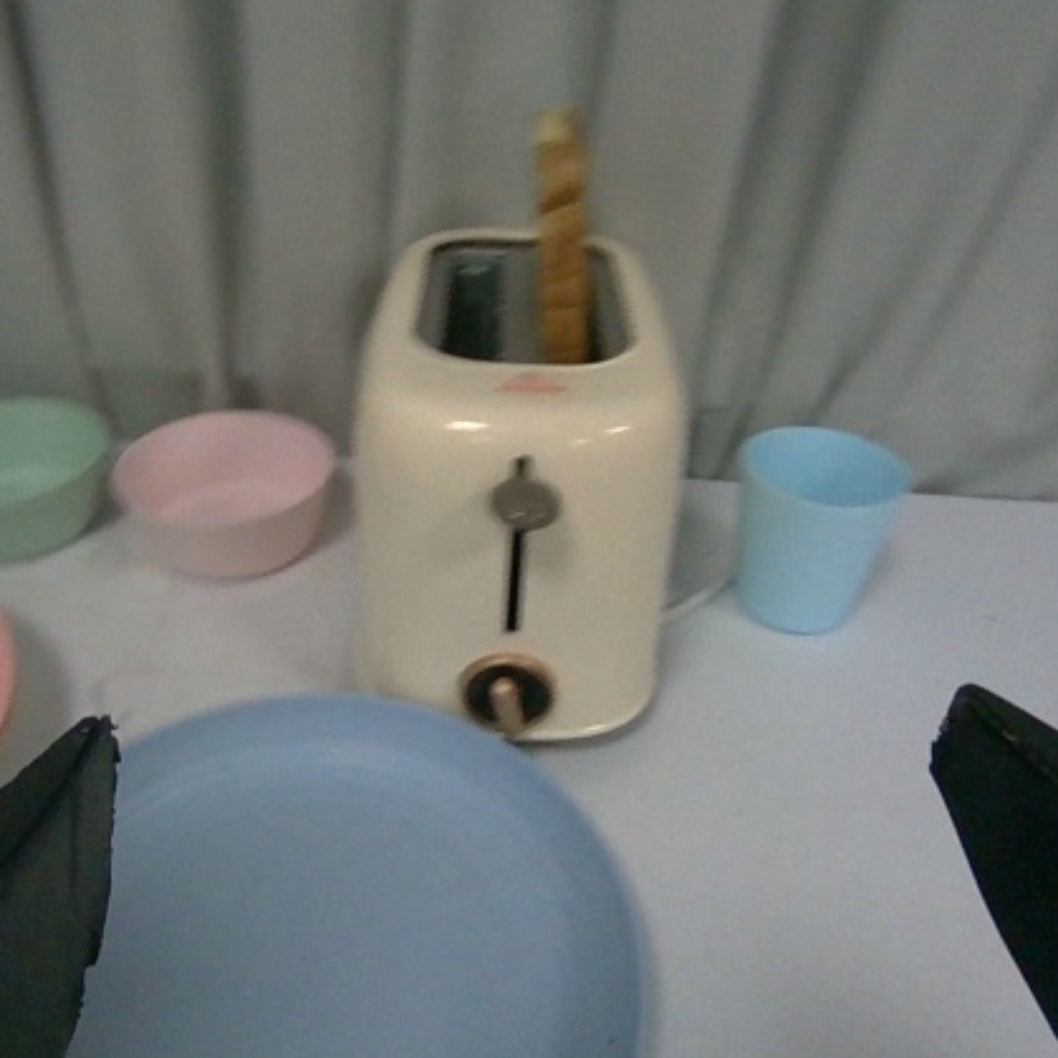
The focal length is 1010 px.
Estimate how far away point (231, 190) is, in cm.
52.6
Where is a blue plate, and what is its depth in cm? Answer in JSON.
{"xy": [362, 900], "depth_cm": 36.2}
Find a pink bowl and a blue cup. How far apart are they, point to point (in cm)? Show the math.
Pink bowl: at (220, 491), depth ≈ 58.5 cm
Blue cup: at (811, 546), depth ≈ 46.0 cm
Gap across the image ≈ 29.5 cm
Depth gap = 58.5 - 46.0 = 12.5 cm
Total distance = sqrt(gap across the image^2 + depth gap^2) = sqrt(29.5^2 + 12.5^2) = 32.0 cm
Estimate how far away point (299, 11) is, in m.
0.452
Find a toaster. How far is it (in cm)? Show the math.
Location: (518, 478)
Edge pixels: (355, 469), (677, 501)
Size in the image = sqrt((677 - 355)^2 + (501 - 469)^2) = 324 px
True size ≈ 12.0 cm
Distance from the camera = focal length * true size / size in the image = 1010 * 12.0 / 324 = 37.4 cm
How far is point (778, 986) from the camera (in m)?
0.343
